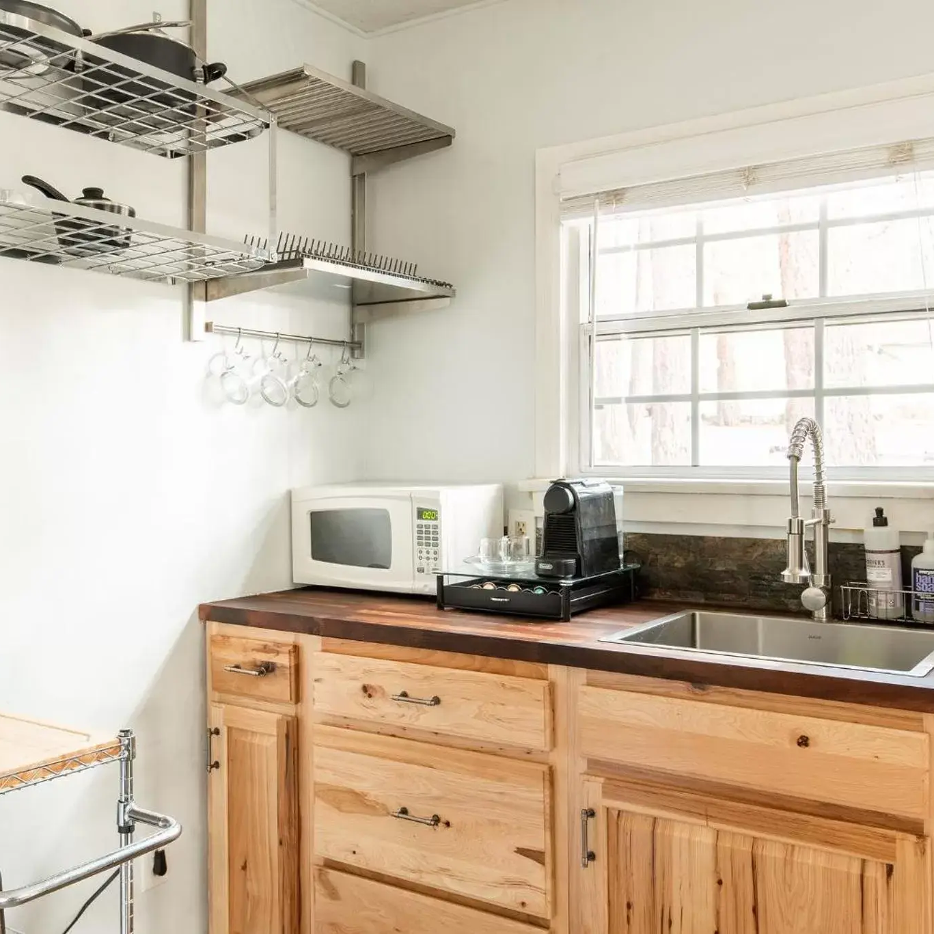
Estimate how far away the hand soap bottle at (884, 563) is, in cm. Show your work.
Edge pixels: (878, 506), (887, 619)
Actual span ≈ 24.9 cm
Apparent span = √((887 - 878)² + (619 - 506)²) = 113 px
Focal length ≈ 1040 px
Distance = focal length × actual span / apparent span = 1040 × 24.9 / 113 = 229.2 cm
